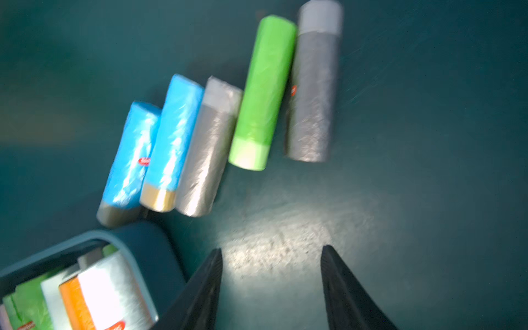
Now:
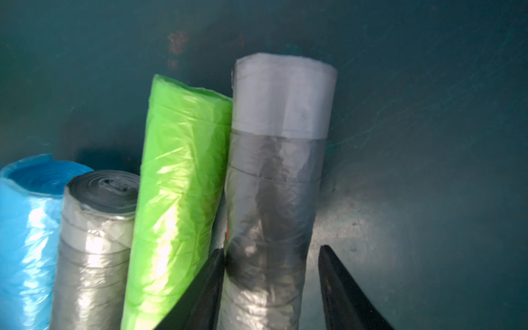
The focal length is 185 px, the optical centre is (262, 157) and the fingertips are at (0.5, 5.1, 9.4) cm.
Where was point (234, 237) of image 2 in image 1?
[299, 84]
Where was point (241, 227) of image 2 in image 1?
[303, 77]
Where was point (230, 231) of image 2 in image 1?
[297, 85]
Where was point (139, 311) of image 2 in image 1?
[247, 137]
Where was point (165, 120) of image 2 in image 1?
[271, 32]
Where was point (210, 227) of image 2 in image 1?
[285, 90]
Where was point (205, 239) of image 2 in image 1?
[281, 97]
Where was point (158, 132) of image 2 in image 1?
[267, 37]
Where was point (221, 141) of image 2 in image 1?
[293, 42]
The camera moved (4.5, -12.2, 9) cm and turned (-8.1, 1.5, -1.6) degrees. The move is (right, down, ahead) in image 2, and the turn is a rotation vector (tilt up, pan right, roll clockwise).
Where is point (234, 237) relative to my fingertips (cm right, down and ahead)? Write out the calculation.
In image 1: (299, 84)
Lens distortion: small, but non-square pixels can throw off triangulation
Depth ≈ 8.0 cm
Right of the camera ≈ -1.2 cm
Down from the camera ≈ 3.2 cm
Offset = (right, down, depth) - fingertips = (-1.2, 3.2, 8.0) - (0.5, 5.1, 9.4) = (-1.7, -1.9, -1.4) cm
Would the fingertips close on that exact spot? no
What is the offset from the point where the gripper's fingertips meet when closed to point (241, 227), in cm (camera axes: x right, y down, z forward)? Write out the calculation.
In image 1: (303, 77)
Lens distortion: small, but non-square pixels can throw off triangulation
Depth ≈ 7.7 cm
Right of the camera ≈ -0.9 cm
Down from the camera ≈ 2.7 cm
Offset = (right, down, depth) - fingertips = (-0.9, 2.7, 7.7) - (0.5, 5.1, 9.4) = (-1.4, -2.4, -1.7) cm
Would the fingertips close on that exact spot? no
